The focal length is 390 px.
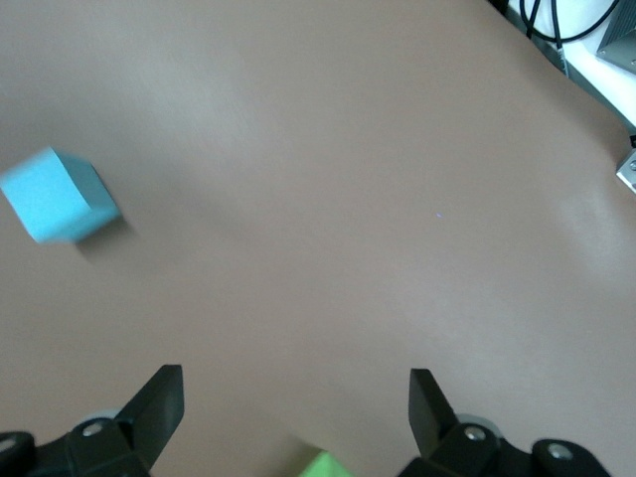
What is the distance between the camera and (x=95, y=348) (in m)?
0.409

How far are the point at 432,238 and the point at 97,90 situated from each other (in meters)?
0.390

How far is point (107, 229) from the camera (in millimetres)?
405

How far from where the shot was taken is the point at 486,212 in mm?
424

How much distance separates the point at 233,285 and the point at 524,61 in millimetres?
403

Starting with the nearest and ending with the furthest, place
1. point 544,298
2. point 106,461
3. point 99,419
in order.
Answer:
point 106,461
point 99,419
point 544,298

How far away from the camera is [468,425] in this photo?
0.110 metres

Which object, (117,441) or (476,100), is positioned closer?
(117,441)

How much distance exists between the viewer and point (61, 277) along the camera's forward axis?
15.93 inches

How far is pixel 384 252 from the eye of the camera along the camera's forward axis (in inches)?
16.56

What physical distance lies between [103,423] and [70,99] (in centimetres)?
40.9

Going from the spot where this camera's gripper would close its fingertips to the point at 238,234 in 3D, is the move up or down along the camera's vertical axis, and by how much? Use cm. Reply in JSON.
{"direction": "up", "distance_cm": 7.2}

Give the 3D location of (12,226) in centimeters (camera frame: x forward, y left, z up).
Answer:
(40.1, 32.4, 1.8)

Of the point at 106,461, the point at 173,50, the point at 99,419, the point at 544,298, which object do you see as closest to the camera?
the point at 106,461

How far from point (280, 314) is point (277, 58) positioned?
0.275 m

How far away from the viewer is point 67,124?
0.401 meters

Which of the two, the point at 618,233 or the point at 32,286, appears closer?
the point at 32,286

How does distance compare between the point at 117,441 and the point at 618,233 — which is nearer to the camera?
the point at 117,441

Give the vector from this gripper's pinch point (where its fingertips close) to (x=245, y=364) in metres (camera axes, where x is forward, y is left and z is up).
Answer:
(0.253, 0.071, -0.070)

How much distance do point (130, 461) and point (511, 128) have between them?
45.6 centimetres

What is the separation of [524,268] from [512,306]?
0.044 meters

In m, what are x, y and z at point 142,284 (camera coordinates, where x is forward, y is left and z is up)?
(0.409, 0.190, -0.045)

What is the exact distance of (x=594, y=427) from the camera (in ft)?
1.436

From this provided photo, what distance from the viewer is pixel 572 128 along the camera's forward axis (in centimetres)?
42.6

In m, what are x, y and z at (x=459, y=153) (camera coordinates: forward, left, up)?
(0.421, -0.152, 0.098)

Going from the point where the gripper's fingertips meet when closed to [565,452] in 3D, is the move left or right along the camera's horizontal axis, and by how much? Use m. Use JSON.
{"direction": "right", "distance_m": 0.071}

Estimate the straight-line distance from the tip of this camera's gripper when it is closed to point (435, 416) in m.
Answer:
0.066
